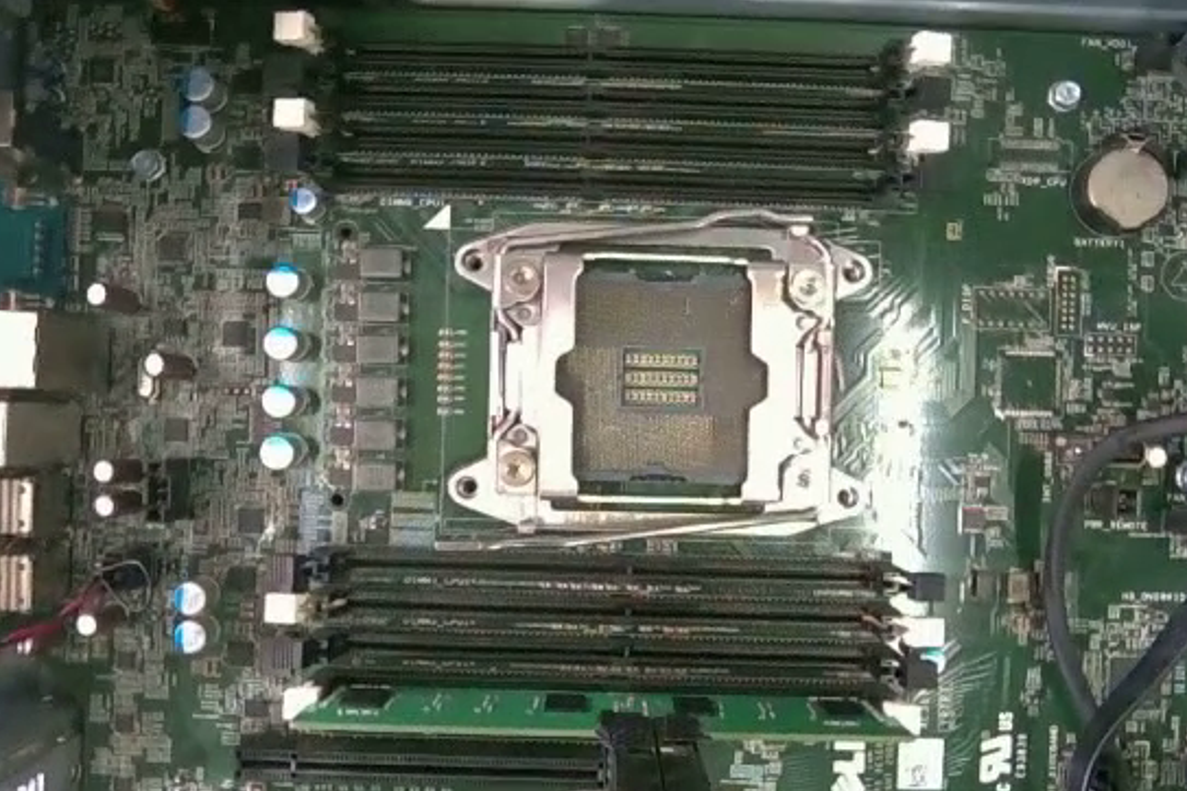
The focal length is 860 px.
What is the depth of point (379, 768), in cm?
21.2
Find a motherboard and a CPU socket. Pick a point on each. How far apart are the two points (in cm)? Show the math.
Motherboard: pixel (576, 370), depth ≈ 21.3 cm
CPU socket: pixel (663, 361), depth ≈ 21.4 cm
Difference across the image ≈ 2.2 cm
Depth difference = 21.4 - 21.3 = 0.1 cm
Distance = √(difference across the image² + depth difference²) = √(2.2² + 0.1²) = 2.2 cm
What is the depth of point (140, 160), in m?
0.215
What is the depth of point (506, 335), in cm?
21.3
